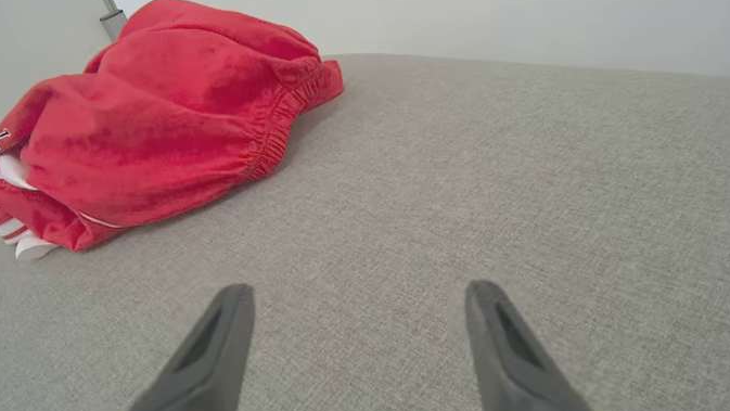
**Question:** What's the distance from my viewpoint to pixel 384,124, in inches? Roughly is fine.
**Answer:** 14 in.

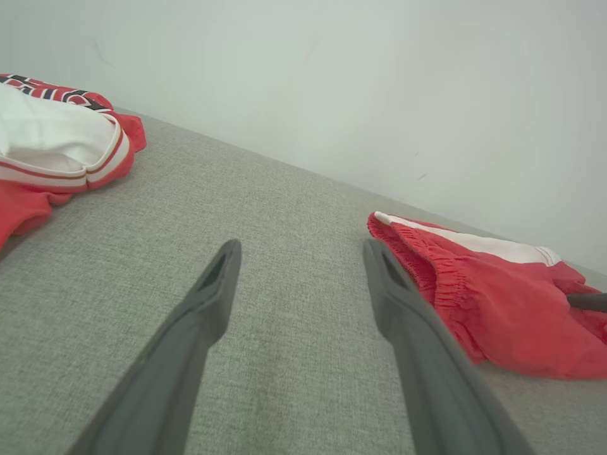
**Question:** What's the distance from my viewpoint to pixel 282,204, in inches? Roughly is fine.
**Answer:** 12 in.

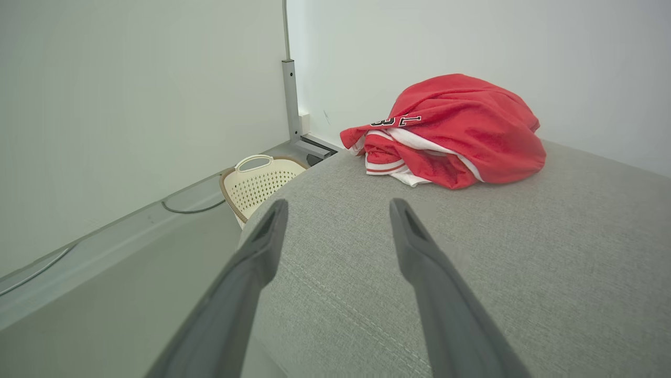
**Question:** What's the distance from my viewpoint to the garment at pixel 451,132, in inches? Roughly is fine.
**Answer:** 11 in.

